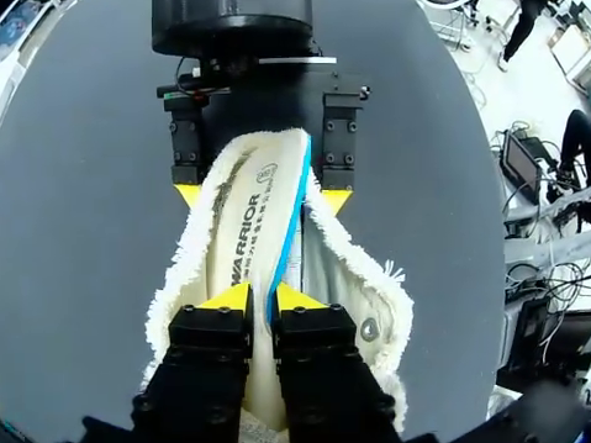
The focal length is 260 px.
### Tell me the distance from the viewpoint to the printed cream insole seen at (251,220). (Unit: millimeters) Roughly is fine.
That's 124mm.

### Depth check: which is nearer the camera, pixel (259,200) or pixel (159,188)?
Pixel (259,200), I think.

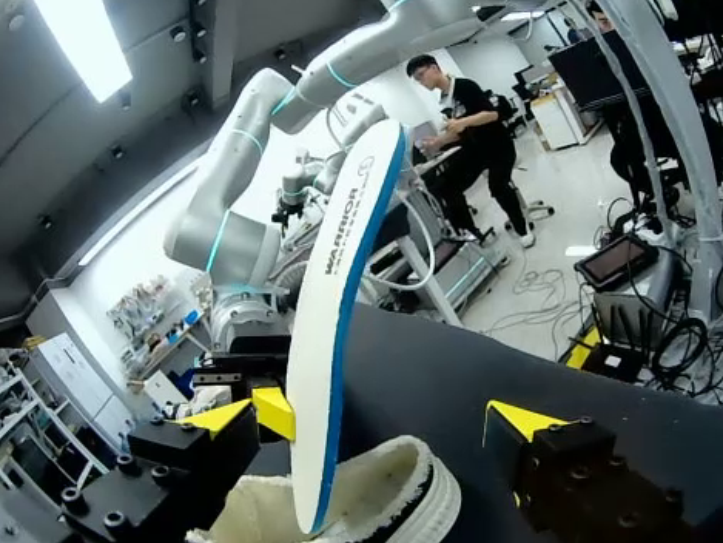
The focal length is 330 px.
### Tell me the distance from the viewpoint to the insole seen at (339,300). (Unit: millimeters) Roughly is fine.
That's 144mm.

### Depth check: which is nearer the camera, pixel (389,489) or pixel (134,458)?
Pixel (134,458), I think.

